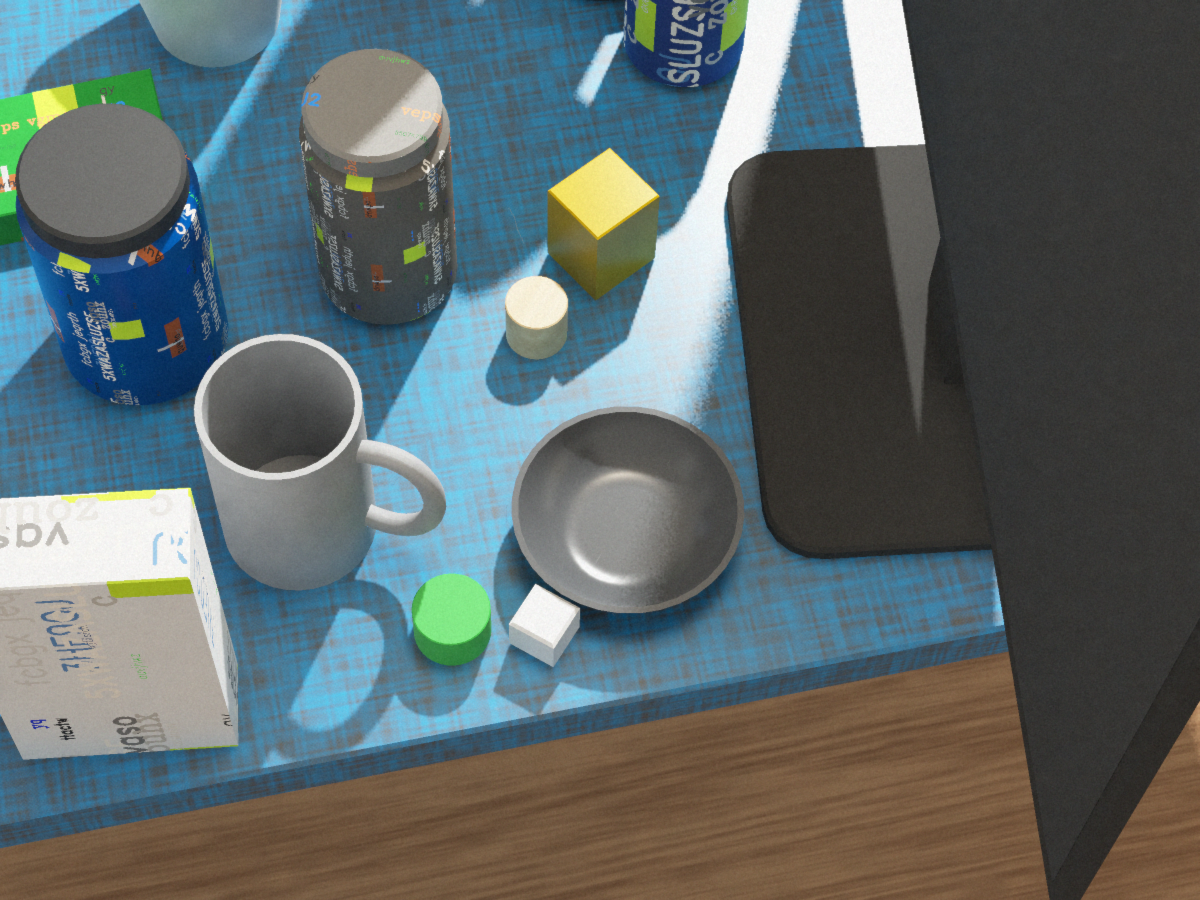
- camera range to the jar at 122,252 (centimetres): 103.7
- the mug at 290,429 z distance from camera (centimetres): 111.1
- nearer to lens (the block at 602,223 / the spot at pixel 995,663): block at 602,223
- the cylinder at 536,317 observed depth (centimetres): 114.2
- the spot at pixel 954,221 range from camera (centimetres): 105.7
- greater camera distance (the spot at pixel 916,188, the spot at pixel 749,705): spot at pixel 749,705
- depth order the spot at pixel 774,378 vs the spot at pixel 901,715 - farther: spot at pixel 901,715
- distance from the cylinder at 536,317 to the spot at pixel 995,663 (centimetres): 71.4
